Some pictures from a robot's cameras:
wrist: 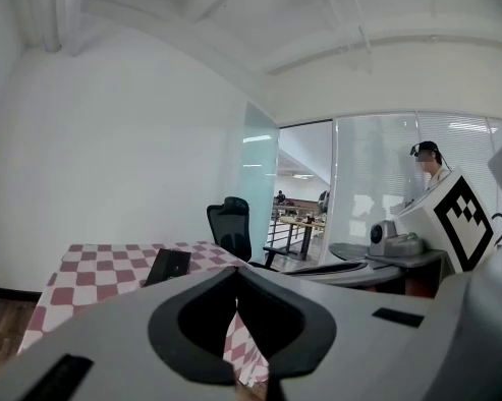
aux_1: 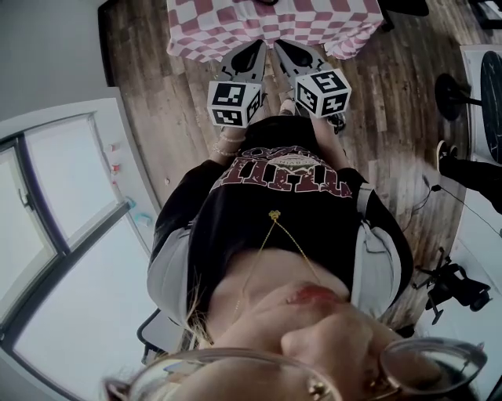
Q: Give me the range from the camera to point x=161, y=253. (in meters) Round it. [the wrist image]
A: 0.5 m
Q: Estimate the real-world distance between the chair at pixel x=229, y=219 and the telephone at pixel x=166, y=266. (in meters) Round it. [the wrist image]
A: 1.0 m
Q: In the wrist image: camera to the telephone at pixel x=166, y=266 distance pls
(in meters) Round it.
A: 0.4 m
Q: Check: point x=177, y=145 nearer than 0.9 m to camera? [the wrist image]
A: No
